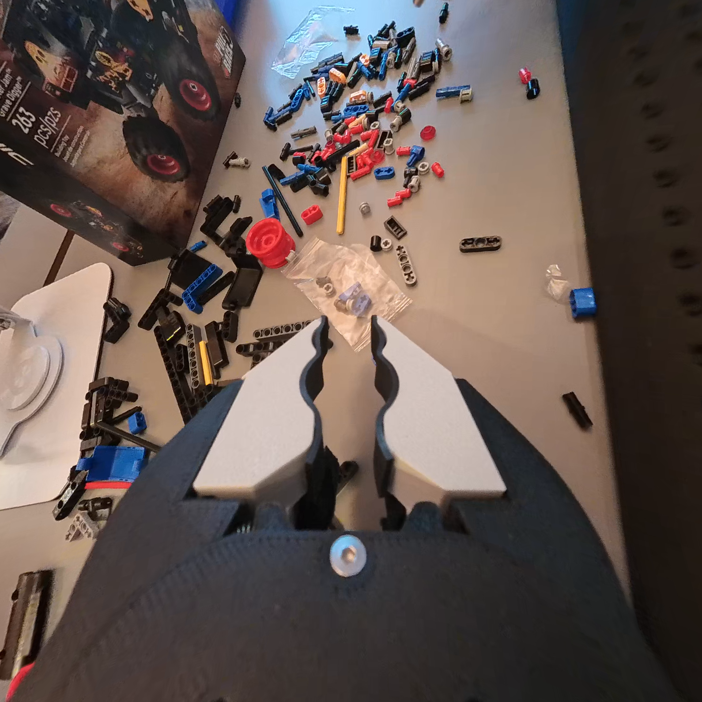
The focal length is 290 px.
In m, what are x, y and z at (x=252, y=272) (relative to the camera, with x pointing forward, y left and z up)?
(0.231, 0.077, 0.062)

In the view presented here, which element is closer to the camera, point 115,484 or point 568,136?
point 568,136

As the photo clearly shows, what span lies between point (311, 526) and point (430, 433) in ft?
0.381

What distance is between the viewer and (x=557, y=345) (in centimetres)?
14.9

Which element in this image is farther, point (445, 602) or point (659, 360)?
point (659, 360)

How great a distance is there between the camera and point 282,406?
8.4 centimetres

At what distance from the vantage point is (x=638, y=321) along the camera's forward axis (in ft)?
0.418

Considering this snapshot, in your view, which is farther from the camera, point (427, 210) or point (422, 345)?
point (427, 210)

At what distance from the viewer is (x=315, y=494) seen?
0.520 ft

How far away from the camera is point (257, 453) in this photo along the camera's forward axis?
0.070 metres

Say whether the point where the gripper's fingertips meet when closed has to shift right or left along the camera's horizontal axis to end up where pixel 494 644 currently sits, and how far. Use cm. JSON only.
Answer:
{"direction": "right", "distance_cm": 2.0}

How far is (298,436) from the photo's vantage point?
0.075 metres

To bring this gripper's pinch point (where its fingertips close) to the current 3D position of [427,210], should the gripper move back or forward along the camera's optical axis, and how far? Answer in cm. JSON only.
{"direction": "forward", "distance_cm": 4.7}

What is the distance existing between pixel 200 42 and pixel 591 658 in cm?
44.7

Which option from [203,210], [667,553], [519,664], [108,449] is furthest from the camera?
[203,210]

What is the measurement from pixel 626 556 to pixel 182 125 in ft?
1.360

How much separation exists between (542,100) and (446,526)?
0.263 m

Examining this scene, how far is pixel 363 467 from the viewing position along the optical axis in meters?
0.163

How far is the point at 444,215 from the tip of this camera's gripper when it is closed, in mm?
104

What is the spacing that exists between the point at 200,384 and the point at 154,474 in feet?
0.517

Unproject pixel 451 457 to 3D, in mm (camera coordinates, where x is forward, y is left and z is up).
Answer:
(70, -24, -25)

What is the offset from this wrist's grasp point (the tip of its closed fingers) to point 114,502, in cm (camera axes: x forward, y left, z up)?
(6.1, 17.0, -12.5)

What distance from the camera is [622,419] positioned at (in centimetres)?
12.6

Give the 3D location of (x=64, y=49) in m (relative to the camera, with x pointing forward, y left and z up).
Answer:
(0.187, 0.182, 0.192)

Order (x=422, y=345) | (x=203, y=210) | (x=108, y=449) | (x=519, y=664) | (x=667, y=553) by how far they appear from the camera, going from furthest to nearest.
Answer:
(x=203, y=210), (x=108, y=449), (x=422, y=345), (x=667, y=553), (x=519, y=664)

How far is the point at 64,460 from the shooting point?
0.238 m

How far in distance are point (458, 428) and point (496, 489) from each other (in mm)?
17
